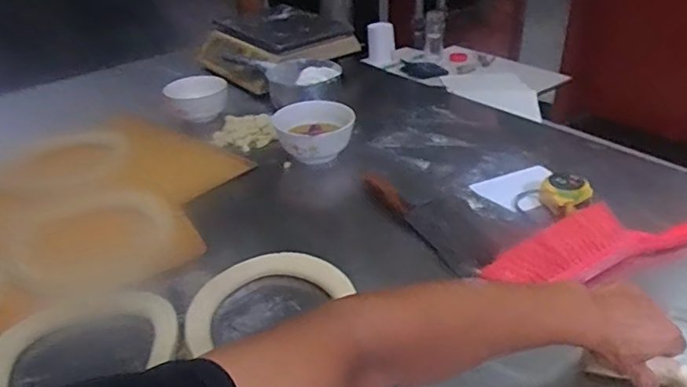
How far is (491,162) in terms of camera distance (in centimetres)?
104.8

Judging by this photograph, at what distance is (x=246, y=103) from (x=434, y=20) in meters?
1.265

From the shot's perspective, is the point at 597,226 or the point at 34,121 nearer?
the point at 597,226

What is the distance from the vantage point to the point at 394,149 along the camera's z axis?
1.095 metres

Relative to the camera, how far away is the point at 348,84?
1558mm

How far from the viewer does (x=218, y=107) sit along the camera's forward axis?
48.85 inches

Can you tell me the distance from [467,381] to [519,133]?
2.335 feet

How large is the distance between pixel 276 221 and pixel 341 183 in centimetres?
14.3

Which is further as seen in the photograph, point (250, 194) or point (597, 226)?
point (250, 194)

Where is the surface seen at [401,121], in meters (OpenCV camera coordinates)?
(0.126, -0.157, 1.204)

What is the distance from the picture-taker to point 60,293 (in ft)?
2.388

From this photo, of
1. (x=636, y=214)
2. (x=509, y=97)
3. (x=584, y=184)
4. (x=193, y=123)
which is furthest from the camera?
(x=509, y=97)

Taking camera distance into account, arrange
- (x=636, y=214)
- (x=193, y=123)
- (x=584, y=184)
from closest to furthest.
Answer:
(x=584, y=184) → (x=636, y=214) → (x=193, y=123)

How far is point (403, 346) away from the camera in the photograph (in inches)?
16.37

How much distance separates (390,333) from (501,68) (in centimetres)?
189.9

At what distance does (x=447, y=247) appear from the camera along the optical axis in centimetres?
86.0

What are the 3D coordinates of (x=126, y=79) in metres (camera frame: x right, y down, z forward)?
(-0.563, -0.294, 1.426)

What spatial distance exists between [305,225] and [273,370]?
66.4 centimetres

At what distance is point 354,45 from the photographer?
151.0 cm

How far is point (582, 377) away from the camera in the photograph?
616 mm

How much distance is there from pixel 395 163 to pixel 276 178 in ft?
0.753

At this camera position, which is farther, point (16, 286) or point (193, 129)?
point (193, 129)

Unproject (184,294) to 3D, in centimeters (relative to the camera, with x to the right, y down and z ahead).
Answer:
(-21.6, 13.7, 74.9)
